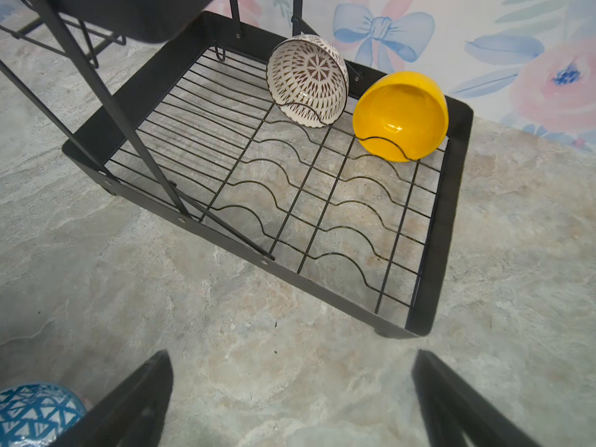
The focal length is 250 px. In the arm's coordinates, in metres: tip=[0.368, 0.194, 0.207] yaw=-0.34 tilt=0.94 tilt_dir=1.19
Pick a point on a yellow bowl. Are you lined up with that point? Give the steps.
Yellow bowl: pixel (401, 115)
Where the gripper would land, going straight down: (281, 360)
Gap right in the picture ≈ 0.151 m
Gap up in the picture ≈ 0.265 m
Picture right, in the arm's axes = (cos(yaw), sin(yaw)) = (cos(-0.34), sin(-0.34)) = (0.943, -0.333)
Picture up, in the arm's axes = (-sin(yaw), cos(yaw)) = (0.333, 0.943)
Move = gap right * picture right + gap up * picture up = 0.151 * (0.943, -0.333) + 0.265 * (0.333, 0.943) = (0.231, 0.200) m
Goal = tip + move = (0.368, 0.194) + (0.231, 0.200) = (0.599, 0.394) m
Distance to move = sqrt(0.231^2 + 0.200^2) = 0.306 m
Lined up (within 0.02 m)? 0.306 >= 0.02, so no
